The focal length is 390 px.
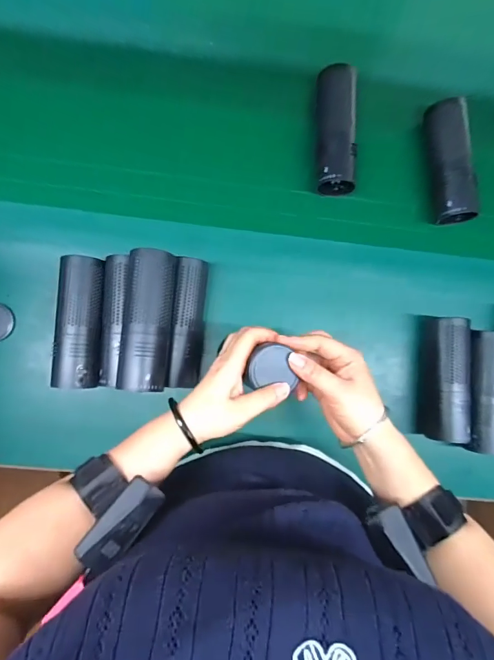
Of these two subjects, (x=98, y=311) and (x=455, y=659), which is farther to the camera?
(x=98, y=311)

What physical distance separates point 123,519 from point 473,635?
0.228 meters

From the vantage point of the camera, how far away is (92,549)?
287 mm

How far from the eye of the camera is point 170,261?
47.5 cm

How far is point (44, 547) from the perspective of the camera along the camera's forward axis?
0.291m

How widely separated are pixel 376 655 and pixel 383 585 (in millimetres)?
33

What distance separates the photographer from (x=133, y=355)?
0.442 meters

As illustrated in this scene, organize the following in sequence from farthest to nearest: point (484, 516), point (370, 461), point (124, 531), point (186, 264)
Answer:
1. point (484, 516)
2. point (186, 264)
3. point (370, 461)
4. point (124, 531)

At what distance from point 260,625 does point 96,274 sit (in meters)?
0.431

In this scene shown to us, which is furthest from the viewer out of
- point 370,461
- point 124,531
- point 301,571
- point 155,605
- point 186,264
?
point 186,264

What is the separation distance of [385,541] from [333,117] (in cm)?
51.3

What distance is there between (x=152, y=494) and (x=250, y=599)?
14.6cm

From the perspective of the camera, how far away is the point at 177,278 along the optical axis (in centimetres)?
48.4

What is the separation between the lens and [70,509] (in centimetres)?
30.9

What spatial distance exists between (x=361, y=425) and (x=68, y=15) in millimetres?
877

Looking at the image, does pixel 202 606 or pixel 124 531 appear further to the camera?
pixel 124 531

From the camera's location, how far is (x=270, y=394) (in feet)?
1.219

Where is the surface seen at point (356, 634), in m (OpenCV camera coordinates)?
(0.049, 0.137, 0.176)

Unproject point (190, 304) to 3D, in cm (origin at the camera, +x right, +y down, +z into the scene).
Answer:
(-7.1, -3.2, 49.9)

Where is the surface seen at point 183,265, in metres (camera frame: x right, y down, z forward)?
(-0.079, -0.081, 0.492)

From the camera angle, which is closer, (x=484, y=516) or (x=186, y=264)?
(x=186, y=264)

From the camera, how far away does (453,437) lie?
0.517 metres

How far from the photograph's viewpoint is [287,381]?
386mm
